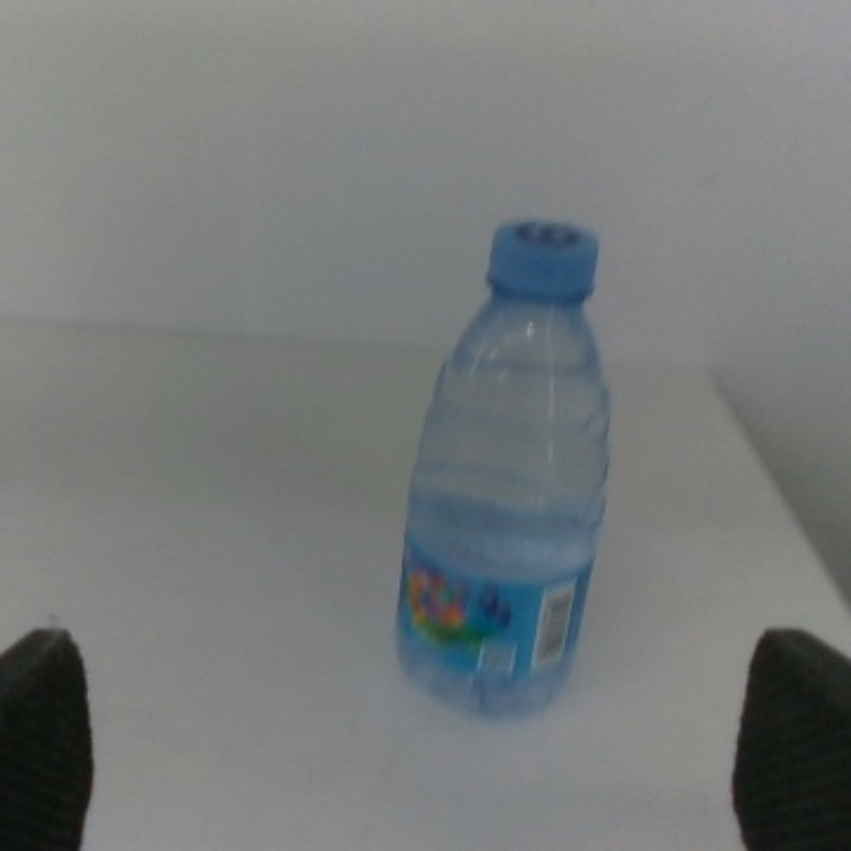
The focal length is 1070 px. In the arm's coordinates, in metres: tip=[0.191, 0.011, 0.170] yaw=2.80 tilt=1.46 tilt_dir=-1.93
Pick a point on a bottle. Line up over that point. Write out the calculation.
Bottle: at (514, 509)
Going straight down, the gripper lands: below the picture
Error right in the picture ≈ 0.051 m
Error up in the picture ≈ 0.195 m
Picture right, in the arm's axes = (cos(yaw), sin(yaw)) = (cos(2.80), sin(2.80)) = (-0.942, 0.335)
Picture up, in the arm's axes = (-sin(yaw), cos(yaw)) = (-0.335, -0.942)
Move = error right × picture right + error up × picture up = 0.051 × (-0.942, 0.335) + 0.195 × (-0.335, -0.942) = (-0.113, -0.167) m
Target = tip + move = (0.191, 0.011) + (-0.113, -0.167) = (0.078, -0.156) m
Distance to move = √((-0.113)² + (-0.167)²) = 0.202 m
Lined up to begin with (within 0.02 m)? 0.202 ≥ 0.02, so no
